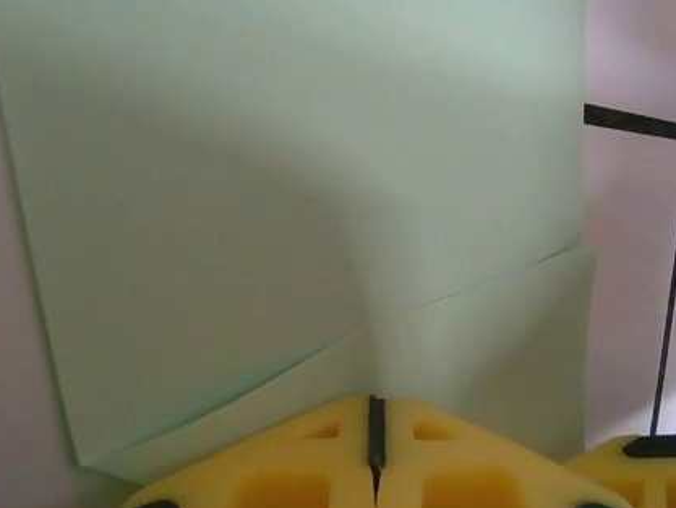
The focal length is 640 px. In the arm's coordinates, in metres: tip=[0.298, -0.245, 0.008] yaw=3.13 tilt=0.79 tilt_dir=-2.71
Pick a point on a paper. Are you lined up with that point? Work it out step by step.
Paper: pixel (289, 80)
Where the gripper would land if it went straight down: (368, 426)
Error right in the picture ≈ -0.014 m
Error up in the picture ≈ 0.051 m
Picture right, in the arm's axes = (cos(yaw), sin(yaw)) = (cos(3.13), sin(3.13)) = (-1.000, 0.012)
Picture up, in the arm's axes = (-sin(yaw), cos(yaw)) = (-0.012, -1.000)
Move = error right * picture right + error up * picture up = -0.014 * (-1.000, 0.012) + 0.051 * (-0.012, -1.000) = (0.013, -0.051) m
Goal = tip + move = (0.298, -0.245) + (0.013, -0.051) = (0.311, -0.296) m
Length of the move = sqrt(0.013^2 + (-0.051)^2) = 0.053 m
Lined up (within 0.02 m)? 0.053 >= 0.02, so no
